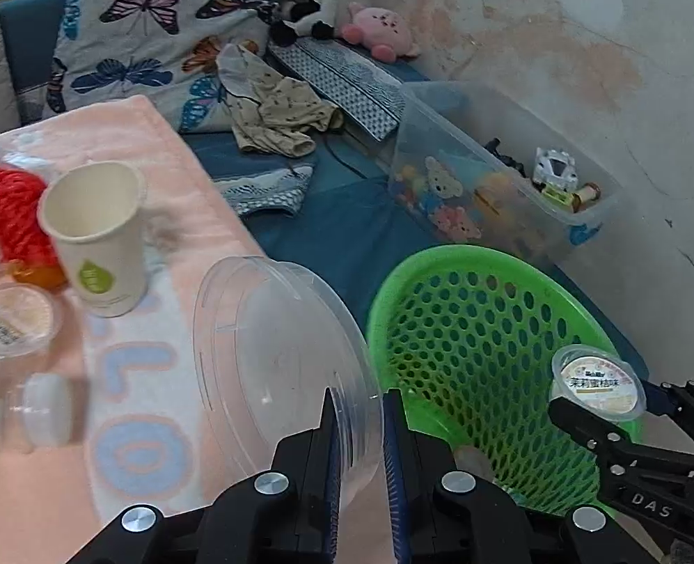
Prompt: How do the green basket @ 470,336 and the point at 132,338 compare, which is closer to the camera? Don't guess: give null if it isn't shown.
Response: The point at 132,338.

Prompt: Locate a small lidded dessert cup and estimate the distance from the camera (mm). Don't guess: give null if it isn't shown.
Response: 596,381, 237 mm

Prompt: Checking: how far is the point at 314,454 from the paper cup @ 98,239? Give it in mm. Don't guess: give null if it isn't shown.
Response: 179 mm.

